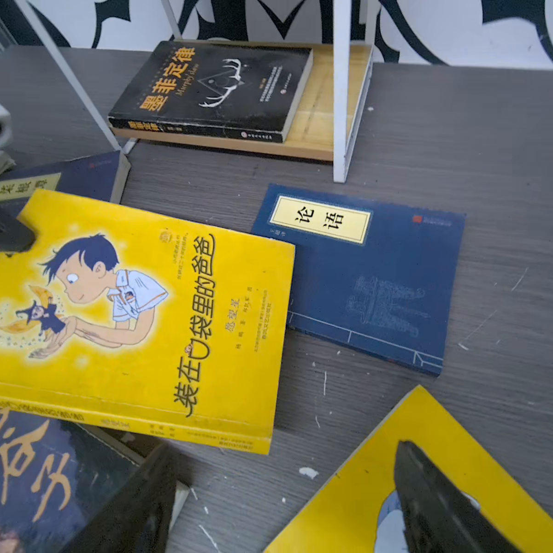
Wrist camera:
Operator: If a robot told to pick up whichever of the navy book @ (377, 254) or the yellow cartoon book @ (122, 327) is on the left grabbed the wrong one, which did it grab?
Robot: The navy book
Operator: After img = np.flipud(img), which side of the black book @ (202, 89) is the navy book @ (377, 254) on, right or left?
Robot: Right
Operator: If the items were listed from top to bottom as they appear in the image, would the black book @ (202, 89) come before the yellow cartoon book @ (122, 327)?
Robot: Yes
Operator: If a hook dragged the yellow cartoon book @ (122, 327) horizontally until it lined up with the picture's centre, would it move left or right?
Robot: Right
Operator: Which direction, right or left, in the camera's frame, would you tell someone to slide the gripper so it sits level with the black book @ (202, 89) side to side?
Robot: Left
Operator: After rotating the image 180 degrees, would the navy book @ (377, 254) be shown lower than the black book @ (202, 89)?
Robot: No
